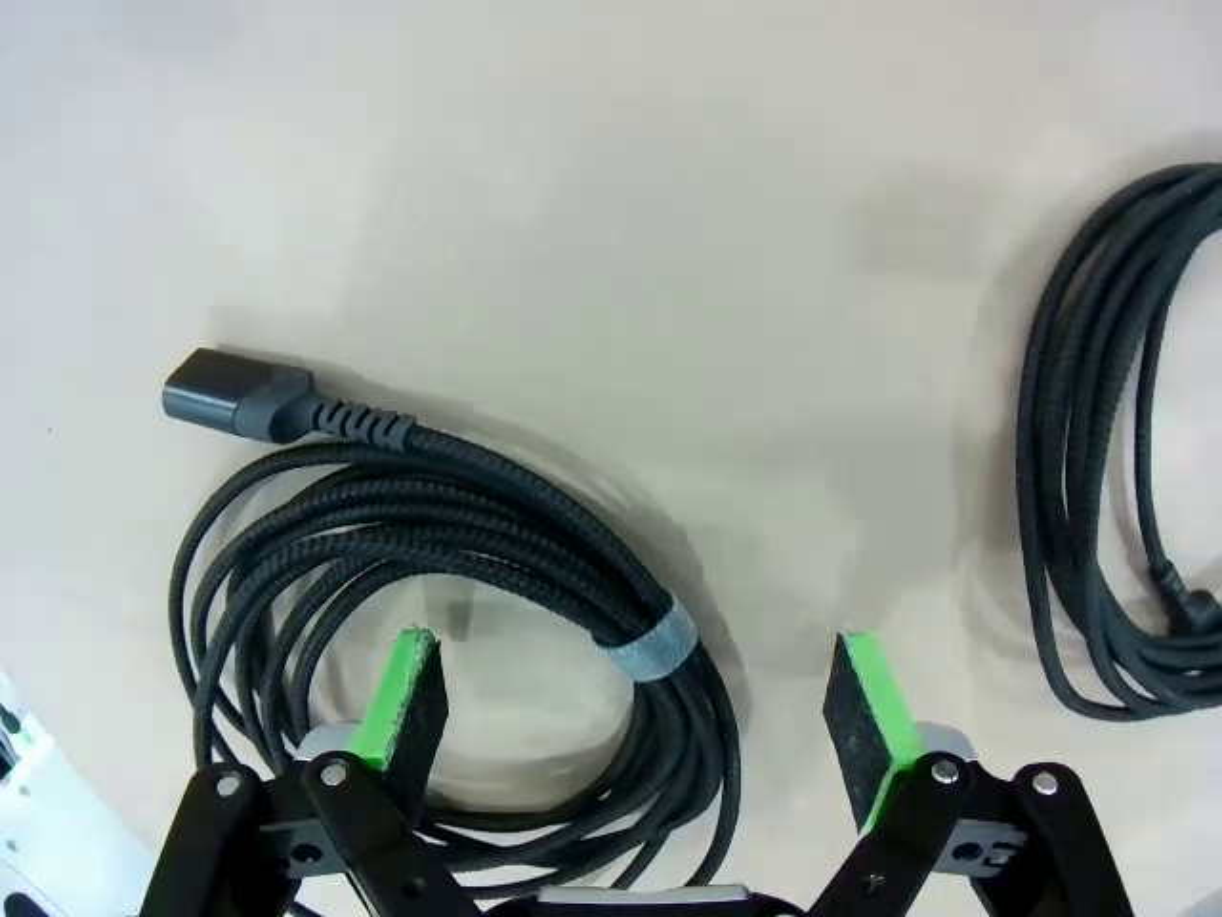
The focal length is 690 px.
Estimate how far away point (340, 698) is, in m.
0.168
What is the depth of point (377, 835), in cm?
7.8
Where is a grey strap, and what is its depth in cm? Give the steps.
Position in the image: (659, 650)
Edges: (625, 673), (691, 619)
Size in pixels = sqrt((691 - 625)^2 + (673 - 619)^2) = 85 px
Actual size ≈ 1.7 cm
Distance = focal length * actual size / size in pixels = 690 * 1.7 / 85 = 13.8 cm
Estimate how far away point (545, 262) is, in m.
0.123
